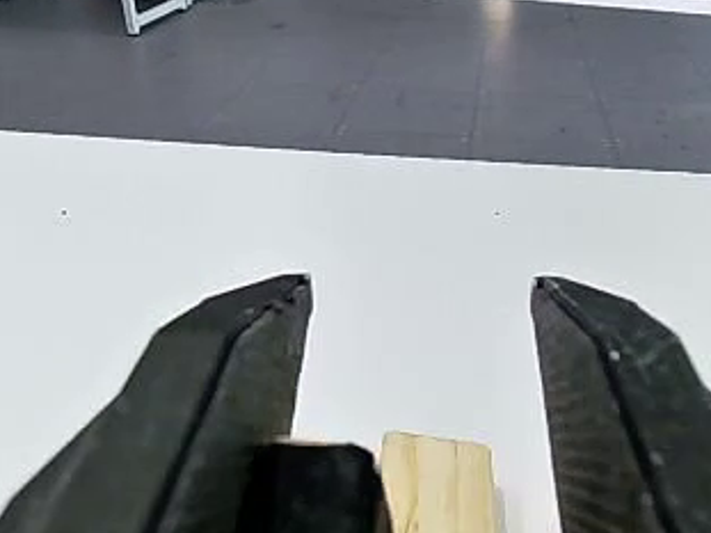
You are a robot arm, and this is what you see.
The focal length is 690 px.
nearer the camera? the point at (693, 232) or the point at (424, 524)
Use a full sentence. Checking the point at (693, 232) against the point at (424, 524), the one with less depth is the point at (424, 524).
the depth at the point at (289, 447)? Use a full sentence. Seen from the camera, the point at (289, 447) lies at a depth of 7.4 centimetres.
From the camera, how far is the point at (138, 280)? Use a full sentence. The distance from the camera to the point at (138, 280) is 35.1 centimetres.
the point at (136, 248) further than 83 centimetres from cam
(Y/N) N
